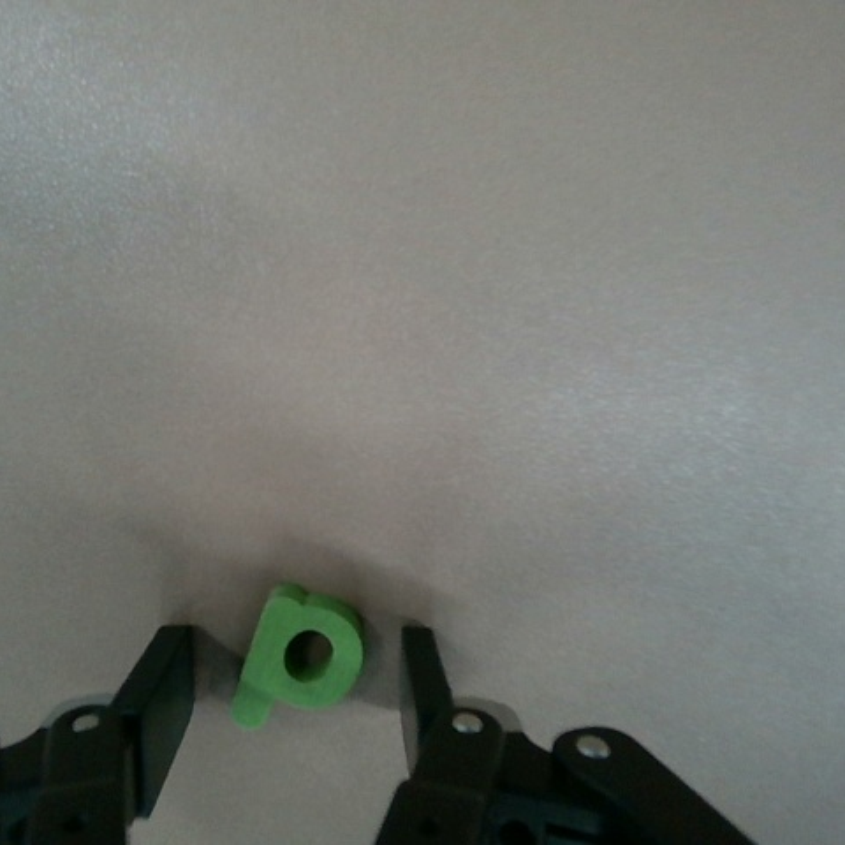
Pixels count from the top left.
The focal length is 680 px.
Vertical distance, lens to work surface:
146 mm.
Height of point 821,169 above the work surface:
0 mm.
